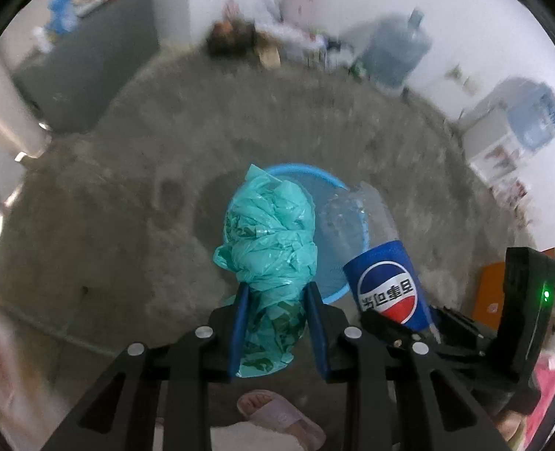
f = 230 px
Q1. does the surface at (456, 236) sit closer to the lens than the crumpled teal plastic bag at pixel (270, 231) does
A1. No.

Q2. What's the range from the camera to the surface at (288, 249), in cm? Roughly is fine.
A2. The depth is 11cm.

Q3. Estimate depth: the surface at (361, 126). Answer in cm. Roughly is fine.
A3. The depth is 72cm.

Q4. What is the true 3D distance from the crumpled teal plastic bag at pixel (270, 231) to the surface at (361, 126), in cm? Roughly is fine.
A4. It comes to 76cm.

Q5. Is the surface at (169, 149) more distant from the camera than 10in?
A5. Yes.

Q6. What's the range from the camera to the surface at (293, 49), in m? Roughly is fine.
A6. 0.73m or so.

